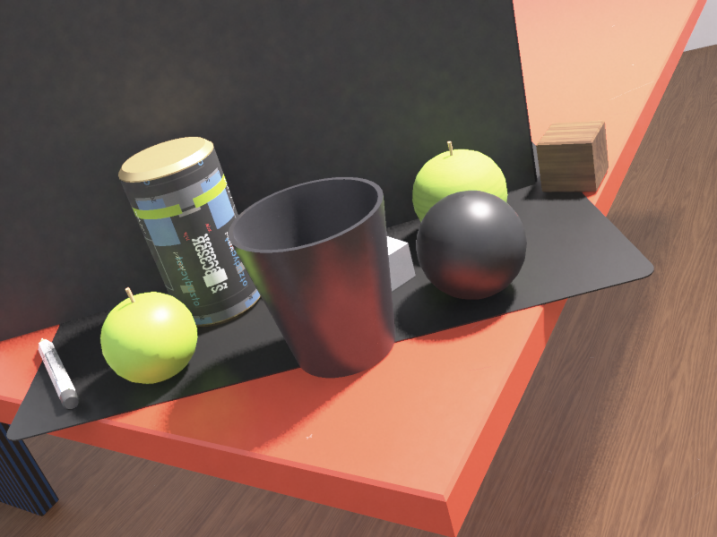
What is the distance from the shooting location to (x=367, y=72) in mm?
541

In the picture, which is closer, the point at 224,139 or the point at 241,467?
the point at 241,467

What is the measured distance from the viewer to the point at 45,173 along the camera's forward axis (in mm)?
536

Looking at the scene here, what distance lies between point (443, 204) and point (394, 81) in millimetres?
138

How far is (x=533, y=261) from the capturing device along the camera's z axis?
500 mm

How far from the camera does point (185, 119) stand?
535 mm

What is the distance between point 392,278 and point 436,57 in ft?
0.557

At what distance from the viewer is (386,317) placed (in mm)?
438

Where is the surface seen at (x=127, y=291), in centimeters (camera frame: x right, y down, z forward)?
(-14.4, 1.4, 46.1)

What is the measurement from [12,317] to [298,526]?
1013mm

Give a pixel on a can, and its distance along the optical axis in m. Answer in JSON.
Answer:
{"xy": [190, 227], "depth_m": 0.489}

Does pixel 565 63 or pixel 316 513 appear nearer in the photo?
pixel 565 63

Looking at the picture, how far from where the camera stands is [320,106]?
547 millimetres

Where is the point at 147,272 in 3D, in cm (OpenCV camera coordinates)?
(-16.6, 0.3, 58.3)

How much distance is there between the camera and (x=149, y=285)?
1.932 feet

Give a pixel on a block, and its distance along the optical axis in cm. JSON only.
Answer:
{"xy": [573, 157], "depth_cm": 55.8}

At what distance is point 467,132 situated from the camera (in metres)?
0.574

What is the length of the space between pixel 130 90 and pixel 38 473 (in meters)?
1.392

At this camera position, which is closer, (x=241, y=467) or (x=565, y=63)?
(x=241, y=467)
